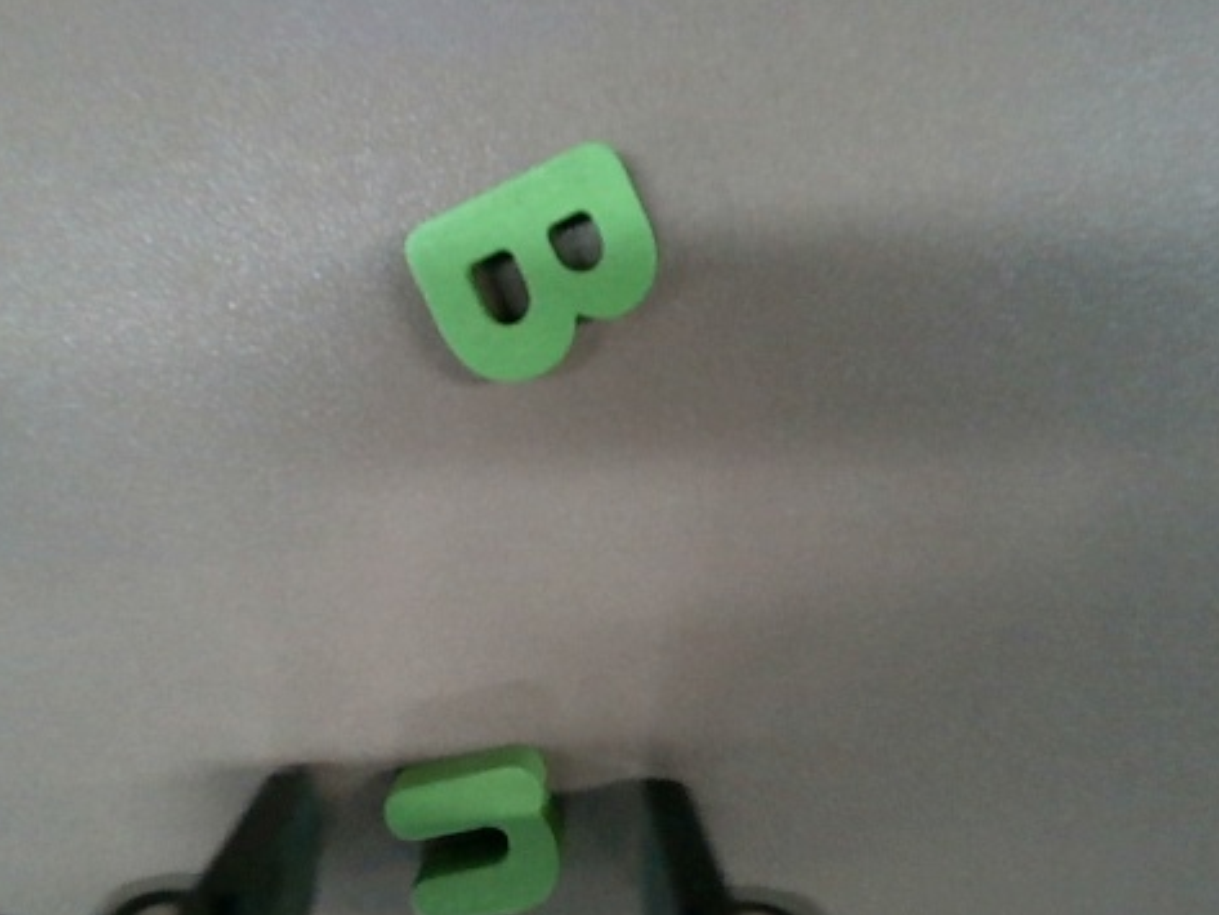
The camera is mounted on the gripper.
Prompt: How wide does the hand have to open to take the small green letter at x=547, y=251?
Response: 2.2 cm

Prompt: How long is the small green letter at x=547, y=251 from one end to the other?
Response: 3.1 cm

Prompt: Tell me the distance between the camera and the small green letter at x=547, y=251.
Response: 13.2 cm

